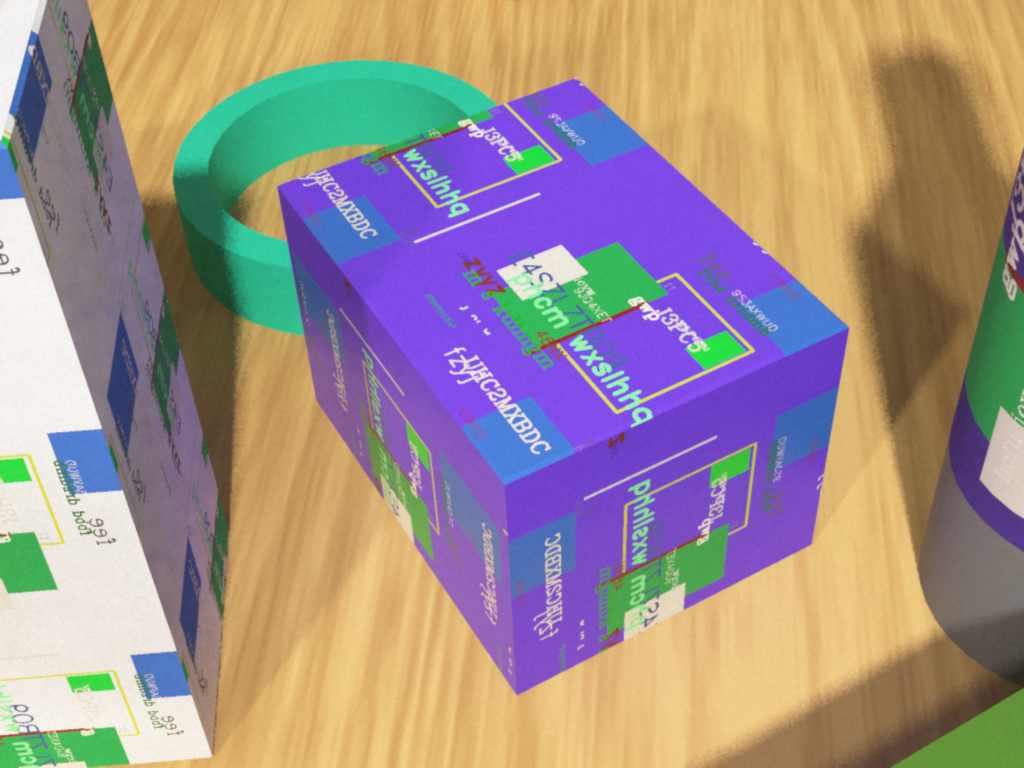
1. In the actual world, the surface at column 446, row 531 is how far from the box near column 562, row 372? Report lengths in inches. Roughly is fine. Just the number.
2
2. How far does the surface at column 269, row 247 sit from the surface at column 643, row 337? Report lengths in inches. Roughly is fine. Just the number.
5
3. what depth is the box near column 562, row 372 at
Report lengths in inches. Roughly is fine. Just the number.
11
4. the depth at the surface at column 446, row 531? Report lengths in inches. Roughly is fine. Just the number.
13
5. Compute the depth of the surface at column 643, row 337 in camera coordinates. Report lengths in inches. Roughly is fine. Just the number.
12
6. What depth does the camera see the surface at column 600, row 609 at? Report lengths in inches. Roughly is fine. Just the number.
12
